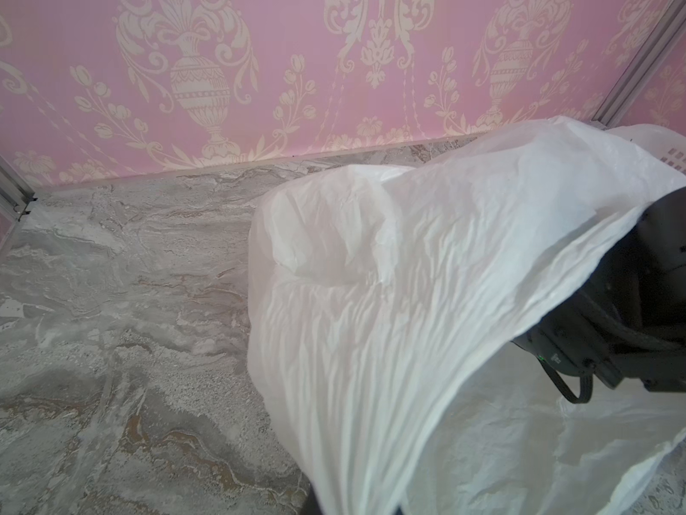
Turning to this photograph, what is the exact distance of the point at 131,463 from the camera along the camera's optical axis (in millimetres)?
263

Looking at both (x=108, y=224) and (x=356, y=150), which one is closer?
(x=108, y=224)

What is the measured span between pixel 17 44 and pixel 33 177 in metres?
0.200

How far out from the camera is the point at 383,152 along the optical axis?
554 mm

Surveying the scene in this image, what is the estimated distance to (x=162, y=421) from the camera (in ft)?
0.925

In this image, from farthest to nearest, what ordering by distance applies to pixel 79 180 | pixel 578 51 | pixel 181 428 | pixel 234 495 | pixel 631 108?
pixel 631 108, pixel 578 51, pixel 79 180, pixel 181 428, pixel 234 495

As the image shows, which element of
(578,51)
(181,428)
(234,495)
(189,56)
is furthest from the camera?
(578,51)

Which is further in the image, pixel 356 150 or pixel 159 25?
pixel 356 150

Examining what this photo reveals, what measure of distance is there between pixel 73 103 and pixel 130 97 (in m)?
0.077

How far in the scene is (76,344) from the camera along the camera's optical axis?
325 mm

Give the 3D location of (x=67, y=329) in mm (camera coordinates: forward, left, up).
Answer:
(334, 308, -75)

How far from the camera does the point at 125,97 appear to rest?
43.2 centimetres

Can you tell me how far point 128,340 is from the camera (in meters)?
0.328

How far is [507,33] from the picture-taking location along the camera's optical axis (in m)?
0.491

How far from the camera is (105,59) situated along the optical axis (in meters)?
0.395

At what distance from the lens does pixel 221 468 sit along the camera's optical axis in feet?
0.858

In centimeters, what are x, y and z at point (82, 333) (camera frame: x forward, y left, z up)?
(33.2, 29.0, -7.8)

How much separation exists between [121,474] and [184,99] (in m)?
0.451

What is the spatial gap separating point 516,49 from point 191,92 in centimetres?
57.0

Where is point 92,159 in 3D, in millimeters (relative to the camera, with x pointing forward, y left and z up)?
(485, 412, 151)

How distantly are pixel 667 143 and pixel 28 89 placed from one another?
92.2 cm

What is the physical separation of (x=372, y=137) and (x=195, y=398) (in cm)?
49.9

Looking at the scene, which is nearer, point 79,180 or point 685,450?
point 685,450
